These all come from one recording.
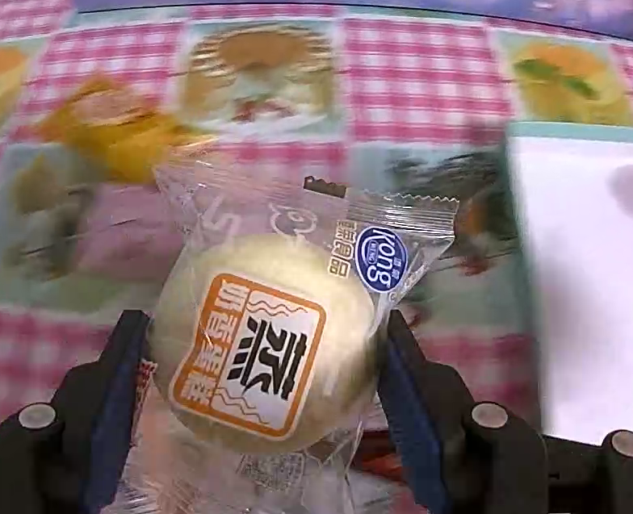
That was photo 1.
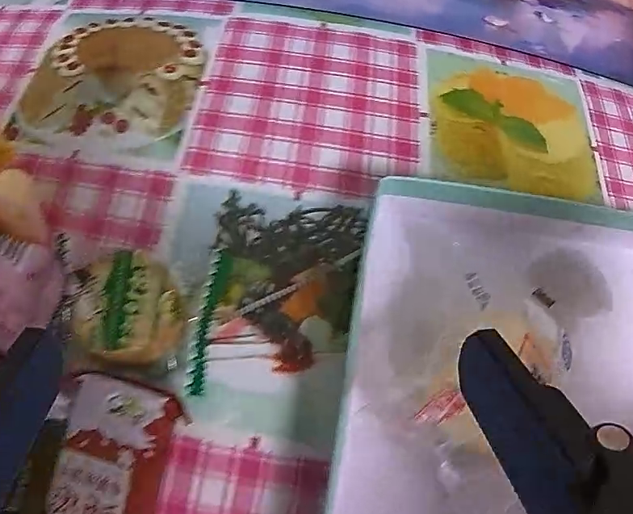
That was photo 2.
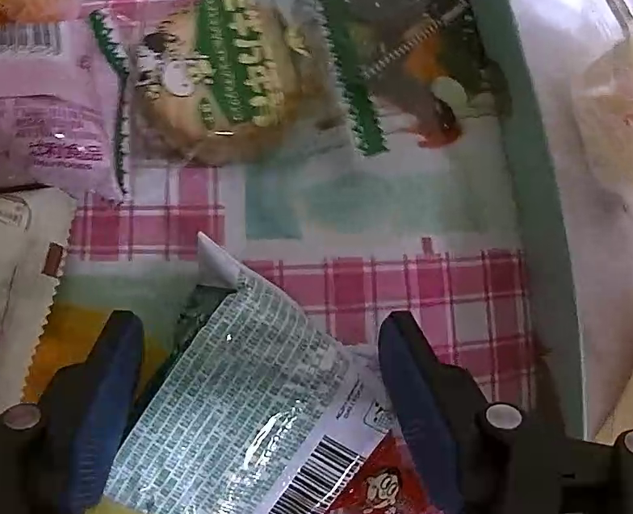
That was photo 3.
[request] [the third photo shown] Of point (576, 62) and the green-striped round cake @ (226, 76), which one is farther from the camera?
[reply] point (576, 62)
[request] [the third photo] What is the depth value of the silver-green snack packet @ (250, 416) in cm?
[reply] 11.6 cm
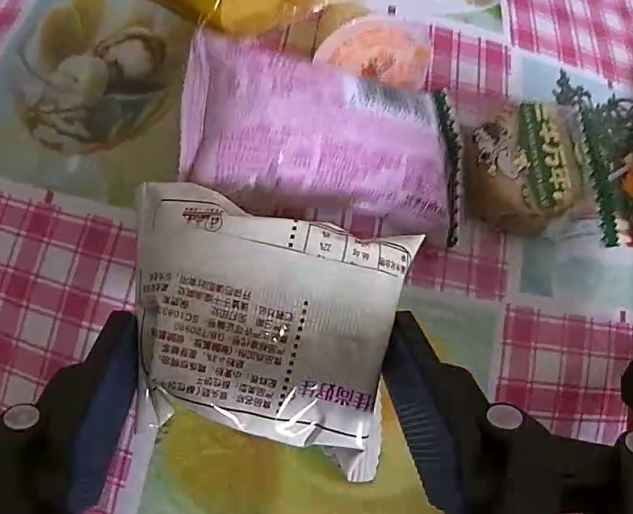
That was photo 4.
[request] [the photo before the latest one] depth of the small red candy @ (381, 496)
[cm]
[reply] 13.7 cm
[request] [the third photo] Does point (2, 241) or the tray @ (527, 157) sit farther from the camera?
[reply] the tray @ (527, 157)
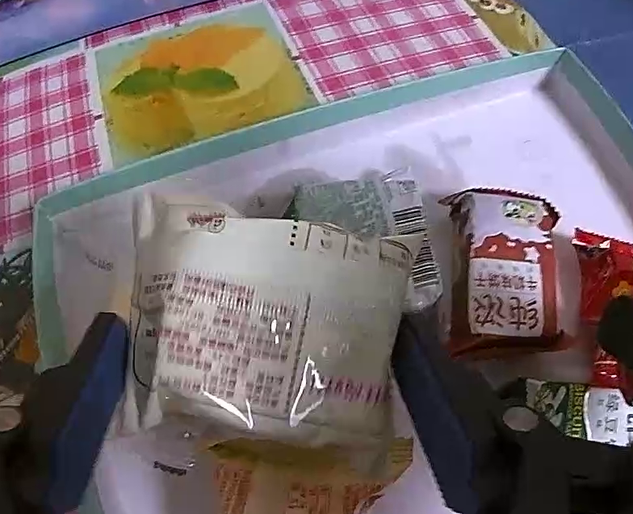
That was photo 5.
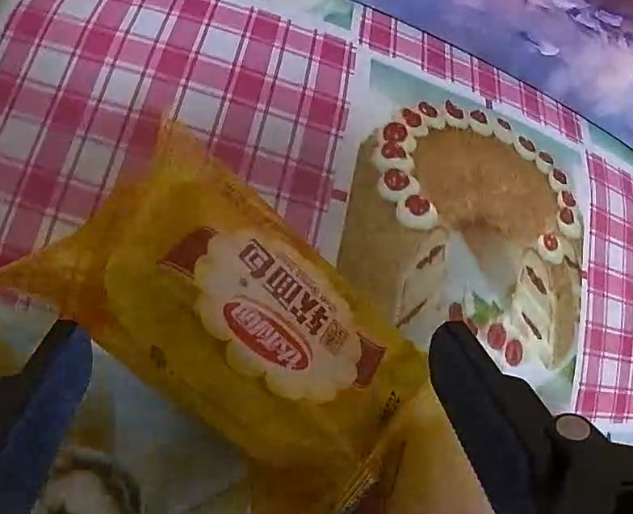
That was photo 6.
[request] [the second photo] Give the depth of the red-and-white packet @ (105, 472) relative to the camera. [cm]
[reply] 16.6 cm
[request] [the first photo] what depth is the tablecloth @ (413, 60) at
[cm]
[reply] 34.3 cm
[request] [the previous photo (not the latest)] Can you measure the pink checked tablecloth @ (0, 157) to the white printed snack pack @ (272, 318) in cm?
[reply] 22.2 cm
